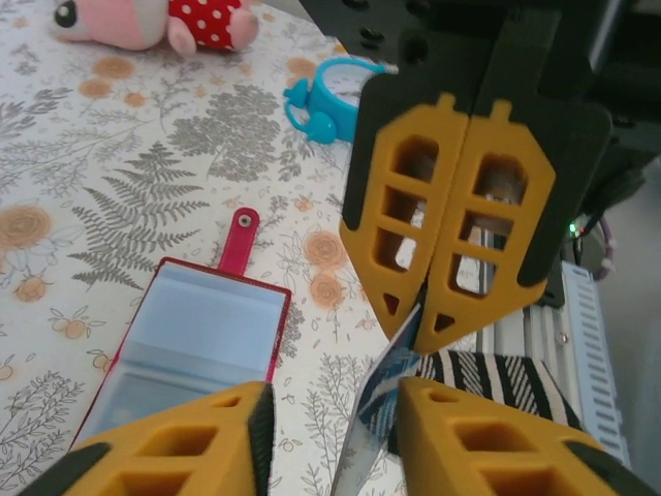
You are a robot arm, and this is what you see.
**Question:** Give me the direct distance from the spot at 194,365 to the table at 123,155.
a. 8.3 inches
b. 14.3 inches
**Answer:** a

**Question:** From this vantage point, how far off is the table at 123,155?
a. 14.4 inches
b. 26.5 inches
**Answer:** a

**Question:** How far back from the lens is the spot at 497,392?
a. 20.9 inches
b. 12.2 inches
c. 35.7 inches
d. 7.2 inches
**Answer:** b

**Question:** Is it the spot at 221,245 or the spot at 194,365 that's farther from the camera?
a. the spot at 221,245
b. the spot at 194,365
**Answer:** a

